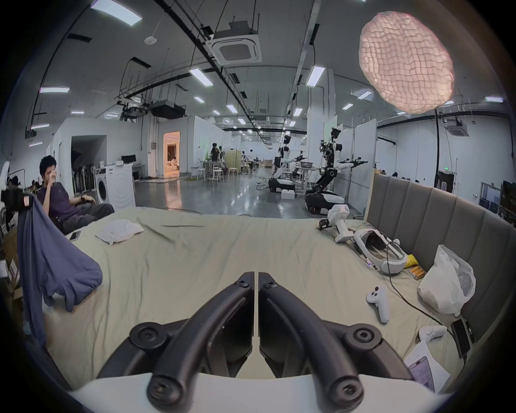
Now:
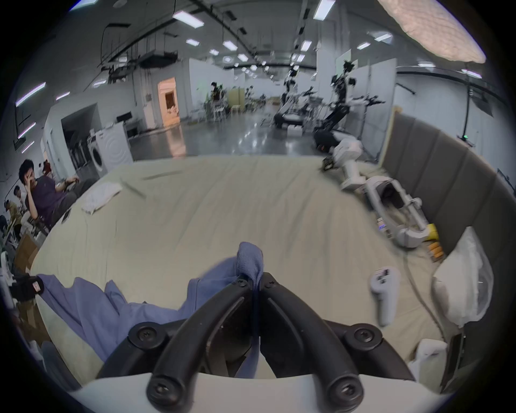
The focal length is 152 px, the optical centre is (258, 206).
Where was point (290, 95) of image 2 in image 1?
[283, 161]
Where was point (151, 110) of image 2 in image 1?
[154, 158]
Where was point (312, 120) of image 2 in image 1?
[303, 183]
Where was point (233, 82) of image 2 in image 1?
[231, 144]
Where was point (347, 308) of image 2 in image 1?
[354, 315]
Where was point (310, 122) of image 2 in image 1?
[301, 185]
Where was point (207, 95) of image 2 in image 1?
[207, 154]
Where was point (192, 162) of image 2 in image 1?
[210, 218]
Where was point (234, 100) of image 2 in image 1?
[231, 162]
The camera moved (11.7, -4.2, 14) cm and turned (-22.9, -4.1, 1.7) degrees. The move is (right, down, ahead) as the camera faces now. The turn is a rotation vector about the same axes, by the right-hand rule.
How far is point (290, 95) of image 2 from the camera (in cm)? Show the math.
Same point in image 1: (283, 161)
Lens distortion: too large to triangulate
Estimated depth ~ 280.0 cm
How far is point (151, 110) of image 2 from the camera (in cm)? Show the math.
Same point in image 1: (154, 158)
Lens distortion: too large to triangulate
Estimated depth ~ 487.0 cm
